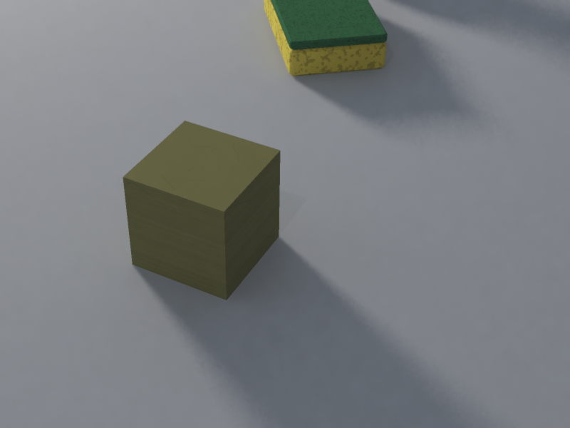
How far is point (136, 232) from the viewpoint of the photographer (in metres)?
0.471

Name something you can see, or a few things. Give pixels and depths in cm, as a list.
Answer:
- cube (203, 207): 43.9 cm

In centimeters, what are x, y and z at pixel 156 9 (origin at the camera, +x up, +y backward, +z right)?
(14.6, -70.1, -9.2)

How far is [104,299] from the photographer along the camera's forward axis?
0.467 m

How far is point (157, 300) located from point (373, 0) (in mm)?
344

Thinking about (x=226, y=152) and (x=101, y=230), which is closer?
(x=226, y=152)

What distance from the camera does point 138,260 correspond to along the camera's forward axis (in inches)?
18.99

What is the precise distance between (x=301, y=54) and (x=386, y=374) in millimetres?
257

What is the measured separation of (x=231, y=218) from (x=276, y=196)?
0.047m

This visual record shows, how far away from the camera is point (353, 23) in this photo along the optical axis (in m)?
0.635

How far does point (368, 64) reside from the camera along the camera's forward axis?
635 millimetres

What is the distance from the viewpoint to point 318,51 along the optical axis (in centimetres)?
62.1

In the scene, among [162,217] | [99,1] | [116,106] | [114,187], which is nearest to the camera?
[162,217]

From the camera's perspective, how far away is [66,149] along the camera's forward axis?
56.3cm

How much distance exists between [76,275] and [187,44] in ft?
0.772

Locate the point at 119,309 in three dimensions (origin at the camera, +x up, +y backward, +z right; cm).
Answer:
(-4.5, -46.2, -7.8)

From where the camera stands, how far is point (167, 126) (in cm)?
58.4

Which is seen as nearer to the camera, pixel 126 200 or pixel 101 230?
pixel 126 200
